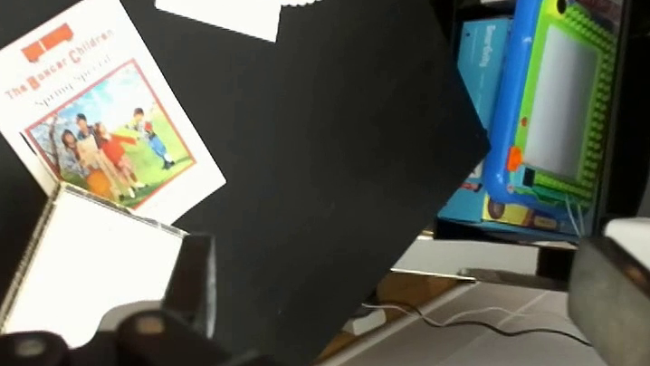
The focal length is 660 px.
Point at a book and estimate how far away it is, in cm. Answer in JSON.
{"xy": [69, 89], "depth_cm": 52.5}
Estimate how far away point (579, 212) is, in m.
1.055
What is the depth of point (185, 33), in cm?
58.5
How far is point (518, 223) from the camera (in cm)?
101.5
